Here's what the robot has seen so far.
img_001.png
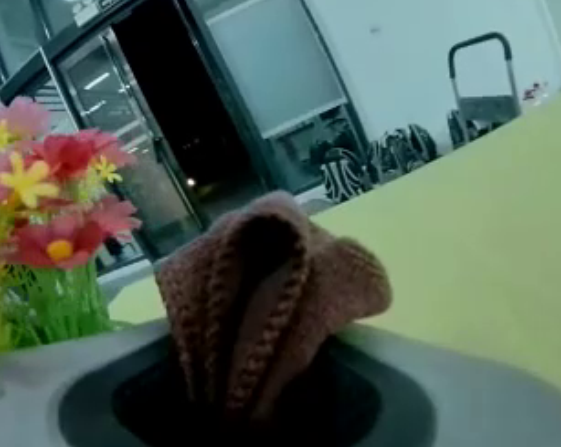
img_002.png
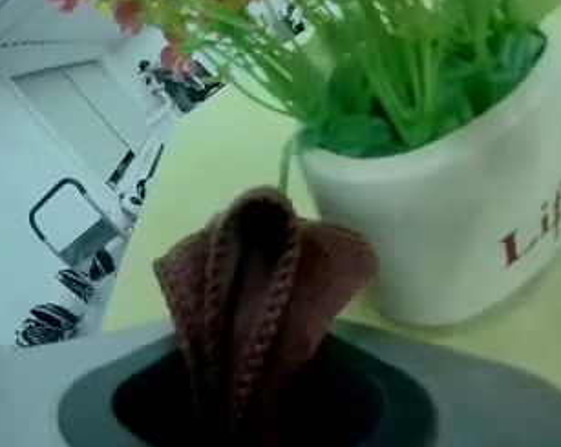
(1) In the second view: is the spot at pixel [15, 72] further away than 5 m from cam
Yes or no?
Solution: No.
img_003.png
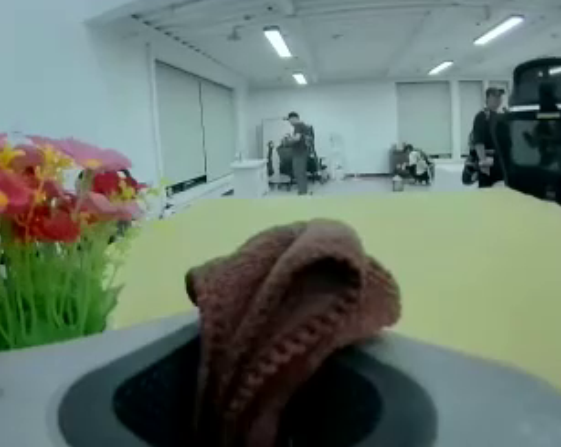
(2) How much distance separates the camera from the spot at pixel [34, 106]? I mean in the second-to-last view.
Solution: Roughly 2.51 m.
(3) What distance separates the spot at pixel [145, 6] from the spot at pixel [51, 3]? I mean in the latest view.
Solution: Roughly 0.94 m.
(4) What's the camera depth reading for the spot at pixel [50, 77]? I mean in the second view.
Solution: Roughly 3.12 m.
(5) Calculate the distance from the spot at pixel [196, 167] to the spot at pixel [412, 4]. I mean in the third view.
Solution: Roughly 4.43 m.
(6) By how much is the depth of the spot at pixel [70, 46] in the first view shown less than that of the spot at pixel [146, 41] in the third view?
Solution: 0.89 m.
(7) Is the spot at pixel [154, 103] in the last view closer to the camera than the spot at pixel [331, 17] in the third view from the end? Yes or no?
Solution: No.
